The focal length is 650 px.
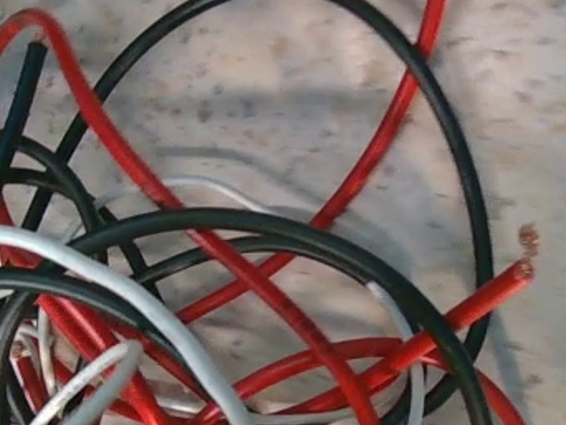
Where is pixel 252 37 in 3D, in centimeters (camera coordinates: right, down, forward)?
(-0.6, -3.4, 13.1)

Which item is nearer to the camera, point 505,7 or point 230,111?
point 505,7

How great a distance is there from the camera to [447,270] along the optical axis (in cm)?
11.6

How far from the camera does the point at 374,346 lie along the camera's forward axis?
114mm

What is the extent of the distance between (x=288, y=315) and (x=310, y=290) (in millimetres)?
19

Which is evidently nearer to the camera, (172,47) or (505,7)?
(505,7)

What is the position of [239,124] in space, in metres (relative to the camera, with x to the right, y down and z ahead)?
(-0.009, -0.017, 0.132)

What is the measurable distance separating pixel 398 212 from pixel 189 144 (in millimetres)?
46

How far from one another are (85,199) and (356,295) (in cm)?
5.5

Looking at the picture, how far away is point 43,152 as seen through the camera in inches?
5.10

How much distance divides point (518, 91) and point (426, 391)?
55 millimetres

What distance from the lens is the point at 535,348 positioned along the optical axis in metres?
0.11

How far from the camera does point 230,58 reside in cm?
13.3

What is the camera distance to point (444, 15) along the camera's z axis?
11.6 cm

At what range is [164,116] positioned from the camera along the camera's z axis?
139mm

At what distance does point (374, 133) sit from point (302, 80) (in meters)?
0.02

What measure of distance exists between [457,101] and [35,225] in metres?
0.10

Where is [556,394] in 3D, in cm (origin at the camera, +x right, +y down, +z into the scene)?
(4.7, 3.1, 10.9)

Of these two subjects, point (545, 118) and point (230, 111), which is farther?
point (230, 111)

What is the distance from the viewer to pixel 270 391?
0.423ft

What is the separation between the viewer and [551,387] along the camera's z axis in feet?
0.36
